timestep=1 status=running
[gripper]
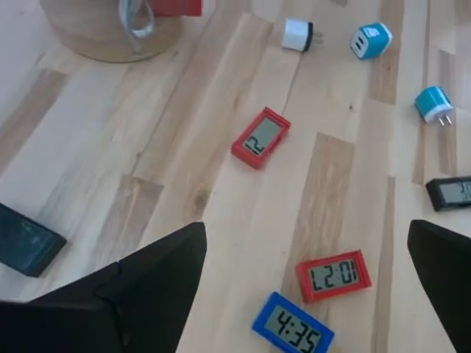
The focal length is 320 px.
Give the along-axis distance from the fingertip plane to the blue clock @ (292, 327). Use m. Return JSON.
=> {"value_m": 0.111}
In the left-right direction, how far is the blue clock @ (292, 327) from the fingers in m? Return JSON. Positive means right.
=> {"right_m": -0.002}
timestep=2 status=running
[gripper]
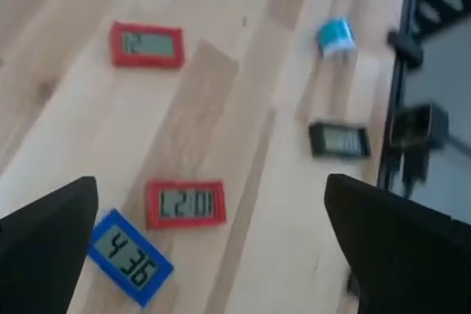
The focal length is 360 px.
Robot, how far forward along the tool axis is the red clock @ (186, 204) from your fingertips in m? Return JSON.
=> {"value_m": 0.150}
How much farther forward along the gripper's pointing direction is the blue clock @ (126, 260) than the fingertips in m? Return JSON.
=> {"value_m": 0.110}
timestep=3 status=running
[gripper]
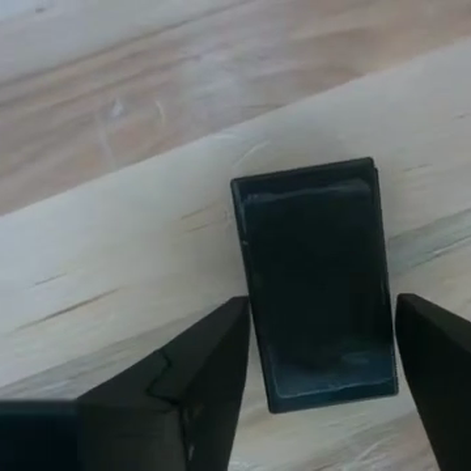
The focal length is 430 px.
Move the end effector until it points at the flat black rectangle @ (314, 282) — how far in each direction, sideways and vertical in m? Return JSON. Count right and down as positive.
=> {"right_m": -0.004, "down_m": -0.011}
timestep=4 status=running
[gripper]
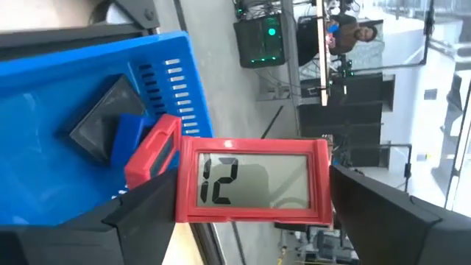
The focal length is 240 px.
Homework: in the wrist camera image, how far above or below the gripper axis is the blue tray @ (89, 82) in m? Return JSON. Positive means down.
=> {"down_m": -0.033}
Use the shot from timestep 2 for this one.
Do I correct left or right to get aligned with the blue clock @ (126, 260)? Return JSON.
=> {"value": "left"}
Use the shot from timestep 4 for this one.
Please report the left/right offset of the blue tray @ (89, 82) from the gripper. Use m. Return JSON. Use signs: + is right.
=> {"right_m": -0.119}
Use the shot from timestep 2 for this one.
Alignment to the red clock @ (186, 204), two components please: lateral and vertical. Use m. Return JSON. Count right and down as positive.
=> {"right_m": -0.009, "down_m": 0.097}
